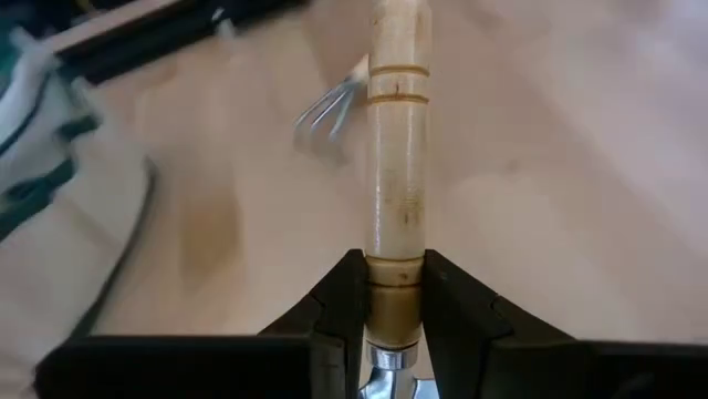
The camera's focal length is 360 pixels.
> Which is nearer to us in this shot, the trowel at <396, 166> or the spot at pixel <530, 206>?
the trowel at <396, 166>
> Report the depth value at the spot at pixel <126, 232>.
approximately 9.7 inches
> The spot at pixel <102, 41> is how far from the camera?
approximately 17.4 inches
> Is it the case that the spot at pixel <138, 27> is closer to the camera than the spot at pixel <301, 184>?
no
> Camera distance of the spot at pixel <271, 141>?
approximately 11.6 inches
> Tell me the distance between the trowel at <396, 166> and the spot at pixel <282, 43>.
approximately 13.0 inches
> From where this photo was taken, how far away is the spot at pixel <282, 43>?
approximately 14.6 inches
